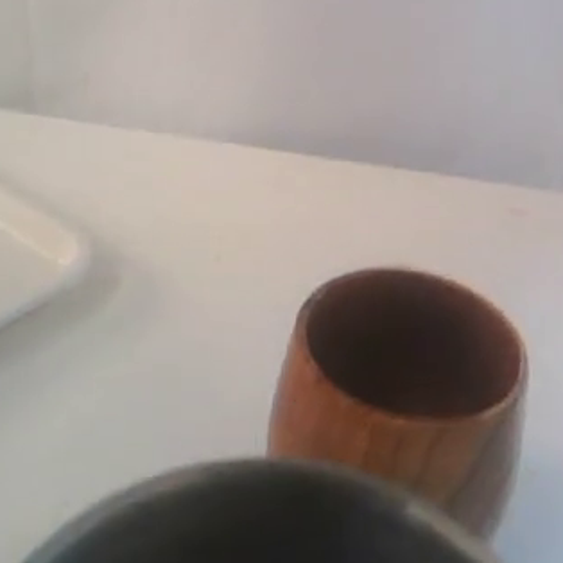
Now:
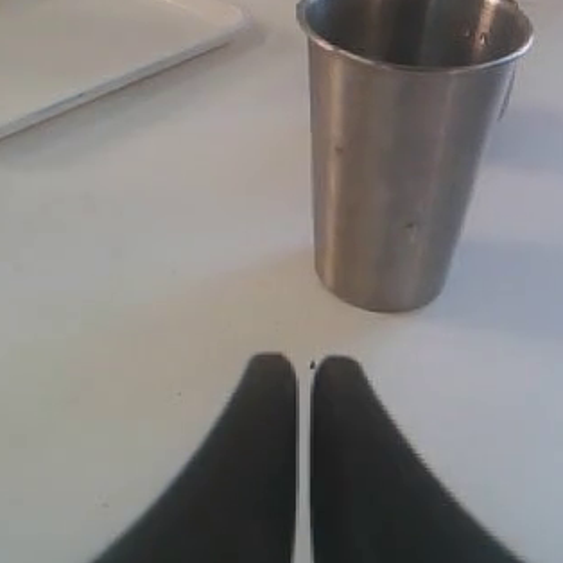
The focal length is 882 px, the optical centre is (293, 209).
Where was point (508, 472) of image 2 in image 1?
out of view
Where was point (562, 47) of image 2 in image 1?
out of view
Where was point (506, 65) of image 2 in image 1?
out of view
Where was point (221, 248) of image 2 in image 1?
out of view
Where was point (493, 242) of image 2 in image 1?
out of view
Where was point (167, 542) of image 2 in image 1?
on the gripper
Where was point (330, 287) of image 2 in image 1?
out of view
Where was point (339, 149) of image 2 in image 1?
out of view
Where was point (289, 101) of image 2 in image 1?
[127, 445]
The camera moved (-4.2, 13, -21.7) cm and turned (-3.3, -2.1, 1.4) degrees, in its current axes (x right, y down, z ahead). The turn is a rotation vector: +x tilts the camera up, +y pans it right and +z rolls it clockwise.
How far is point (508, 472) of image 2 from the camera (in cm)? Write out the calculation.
Match in image 1: out of view, so can't triangulate
Estimated depth ≈ 31.4 cm
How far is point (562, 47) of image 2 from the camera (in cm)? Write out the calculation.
Match in image 1: out of view, so can't triangulate
Estimated depth ≈ 61.2 cm
